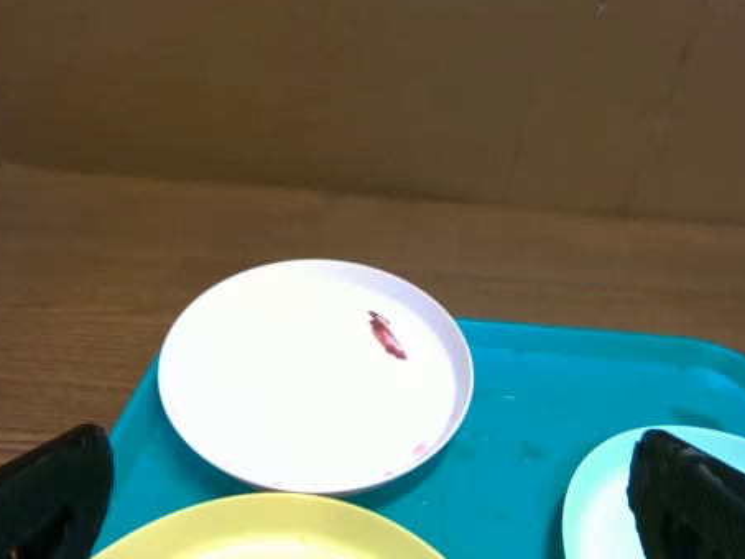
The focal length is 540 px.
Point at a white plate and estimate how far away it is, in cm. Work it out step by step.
Location: (316, 375)
Opposite edges: (158, 378), (472, 378)
Apparent size = 472 - 158 = 314 px
Physical size ≈ 17.8 cm
Distance = focal length × physical size / apparent size = 540 × 17.8 / 314 = 30.6 cm
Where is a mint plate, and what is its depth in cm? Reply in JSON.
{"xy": [601, 502], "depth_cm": 27.3}
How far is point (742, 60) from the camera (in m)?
0.528
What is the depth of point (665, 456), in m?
0.086
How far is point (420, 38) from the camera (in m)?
0.527
